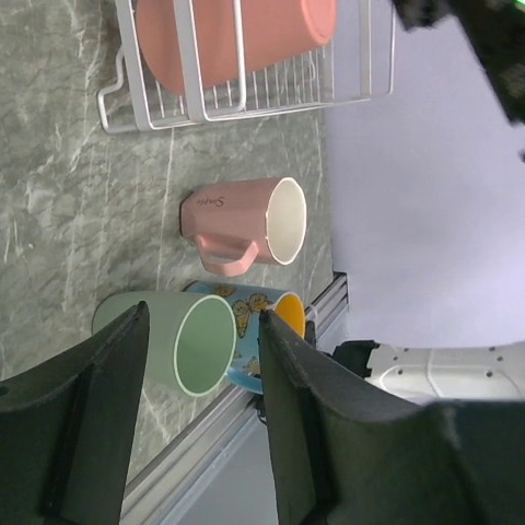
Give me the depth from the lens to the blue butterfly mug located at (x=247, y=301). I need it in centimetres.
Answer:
40.8 centimetres
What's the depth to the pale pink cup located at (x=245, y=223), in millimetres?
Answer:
384 millimetres
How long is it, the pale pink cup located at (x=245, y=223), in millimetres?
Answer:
126 millimetres
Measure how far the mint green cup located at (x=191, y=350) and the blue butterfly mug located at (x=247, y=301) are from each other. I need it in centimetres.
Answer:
7.9 centimetres
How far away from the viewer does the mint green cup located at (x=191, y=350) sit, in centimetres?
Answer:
36.0 centimetres
